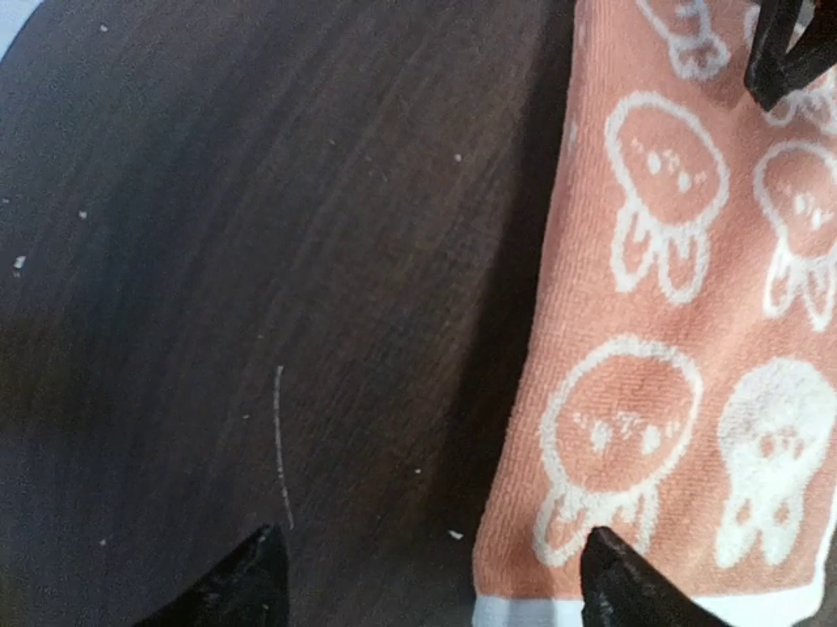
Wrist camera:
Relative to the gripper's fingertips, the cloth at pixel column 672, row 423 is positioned 6.7 cm to the right, 1.7 cm up and 2.6 cm forward.
